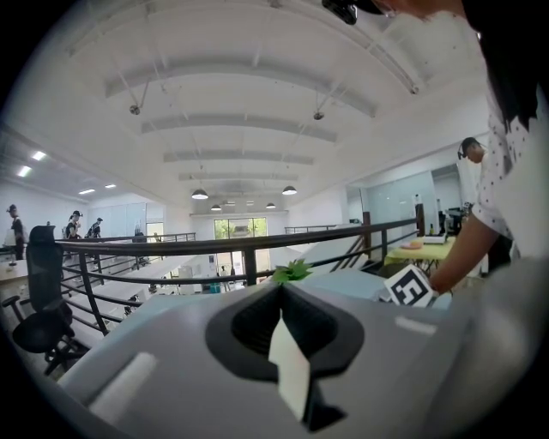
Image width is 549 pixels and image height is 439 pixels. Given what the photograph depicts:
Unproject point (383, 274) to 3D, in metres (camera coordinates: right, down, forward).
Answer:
(0.885, 0.473, 0.875)

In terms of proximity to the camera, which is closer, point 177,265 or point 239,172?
point 177,265

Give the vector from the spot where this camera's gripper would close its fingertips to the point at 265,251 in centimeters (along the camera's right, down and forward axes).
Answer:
(-79.0, 187.3, 741.7)

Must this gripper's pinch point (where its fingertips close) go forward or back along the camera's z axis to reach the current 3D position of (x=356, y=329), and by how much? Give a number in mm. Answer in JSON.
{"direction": "back", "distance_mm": 60}

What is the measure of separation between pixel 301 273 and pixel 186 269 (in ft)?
27.955

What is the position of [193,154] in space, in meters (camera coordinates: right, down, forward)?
(-3.036, -2.306, 3.849)

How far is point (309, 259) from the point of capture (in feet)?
8.874

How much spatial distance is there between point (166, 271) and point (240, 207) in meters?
4.176

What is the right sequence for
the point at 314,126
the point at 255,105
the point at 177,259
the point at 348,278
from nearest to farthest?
the point at 348,278
the point at 255,105
the point at 314,126
the point at 177,259

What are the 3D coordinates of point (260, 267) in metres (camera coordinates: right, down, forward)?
(-1.074, 2.859, 7.277)

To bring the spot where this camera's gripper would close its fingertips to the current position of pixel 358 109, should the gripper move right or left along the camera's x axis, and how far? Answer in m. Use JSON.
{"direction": "right", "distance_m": 1.871}

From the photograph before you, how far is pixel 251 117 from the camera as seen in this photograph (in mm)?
2833

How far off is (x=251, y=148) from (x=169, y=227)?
4675mm

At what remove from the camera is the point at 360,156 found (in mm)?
3293

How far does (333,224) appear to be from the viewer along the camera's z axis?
15.530ft

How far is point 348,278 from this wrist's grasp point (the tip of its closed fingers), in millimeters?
774

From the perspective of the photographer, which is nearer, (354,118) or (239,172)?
(354,118)

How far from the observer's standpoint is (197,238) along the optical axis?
5.632 m

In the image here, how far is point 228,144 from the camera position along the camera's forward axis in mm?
3793

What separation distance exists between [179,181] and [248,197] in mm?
3446

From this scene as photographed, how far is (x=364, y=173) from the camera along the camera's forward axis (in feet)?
10.705

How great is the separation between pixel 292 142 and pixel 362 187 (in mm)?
3494

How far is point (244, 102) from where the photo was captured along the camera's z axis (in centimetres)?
233.6

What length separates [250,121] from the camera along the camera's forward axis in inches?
116.32

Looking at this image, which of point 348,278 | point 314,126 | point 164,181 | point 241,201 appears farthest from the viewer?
point 241,201

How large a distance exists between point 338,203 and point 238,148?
4086 millimetres

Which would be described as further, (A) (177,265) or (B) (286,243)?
(A) (177,265)
